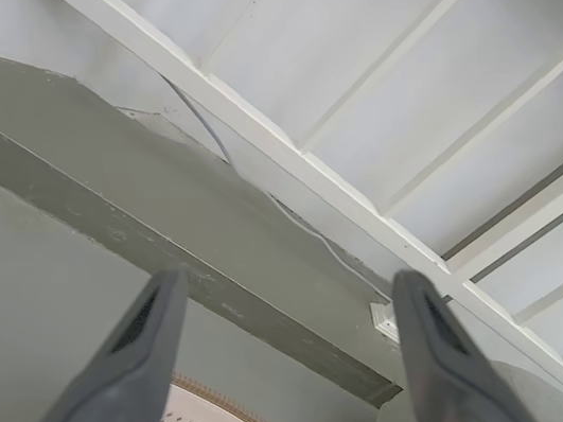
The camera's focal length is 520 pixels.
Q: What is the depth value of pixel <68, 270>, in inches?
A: about 27.2 inches
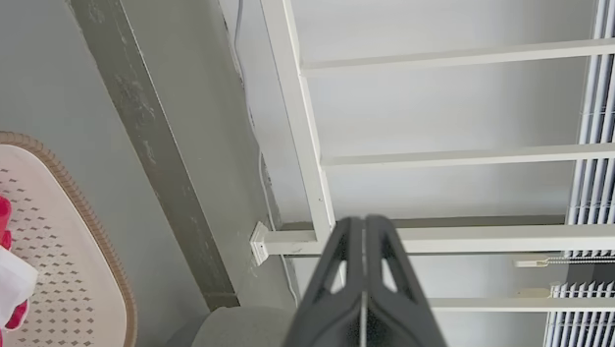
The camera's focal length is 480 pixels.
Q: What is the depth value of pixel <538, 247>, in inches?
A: about 36.4 inches
